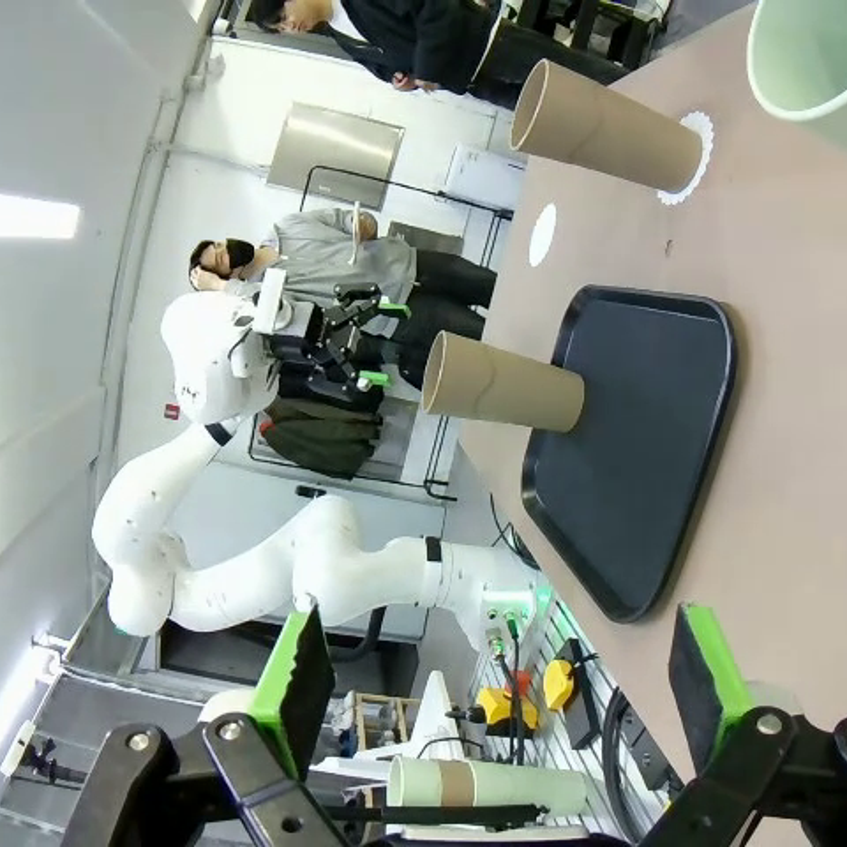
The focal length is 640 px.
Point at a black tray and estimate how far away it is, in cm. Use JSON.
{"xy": [611, 486], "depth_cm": 57.2}
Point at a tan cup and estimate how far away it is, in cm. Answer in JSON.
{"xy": [477, 380], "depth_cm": 61.5}
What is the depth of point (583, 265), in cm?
73.8
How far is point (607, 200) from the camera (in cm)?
69.6
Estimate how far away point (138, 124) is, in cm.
308.1
